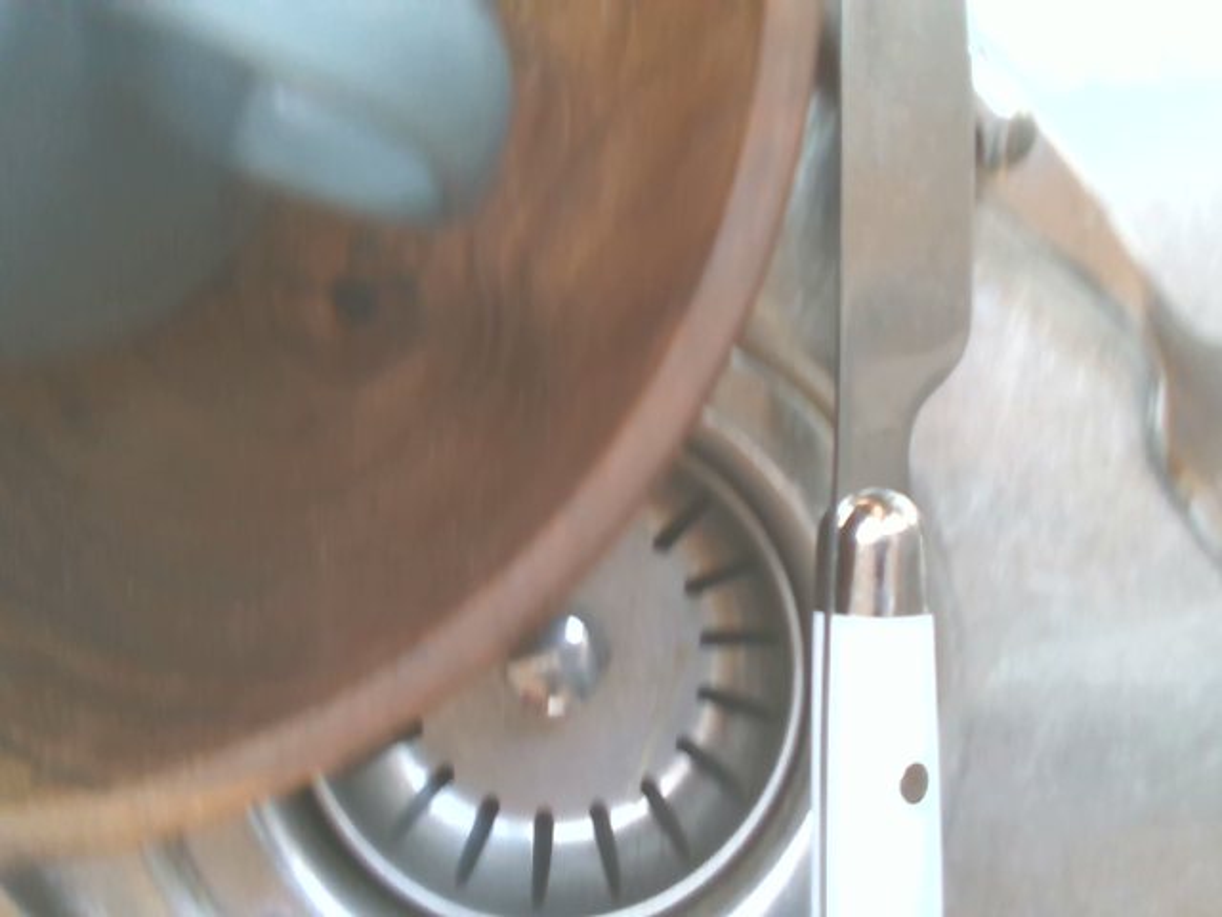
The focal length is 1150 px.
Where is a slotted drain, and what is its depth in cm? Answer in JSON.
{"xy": [608, 801], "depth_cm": 18.9}
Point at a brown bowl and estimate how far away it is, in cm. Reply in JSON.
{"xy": [291, 511], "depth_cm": 15.1}
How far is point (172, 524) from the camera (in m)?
0.153
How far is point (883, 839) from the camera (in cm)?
13.9
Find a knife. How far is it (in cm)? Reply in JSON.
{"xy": [905, 67], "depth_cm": 14.4}
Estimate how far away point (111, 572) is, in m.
0.150
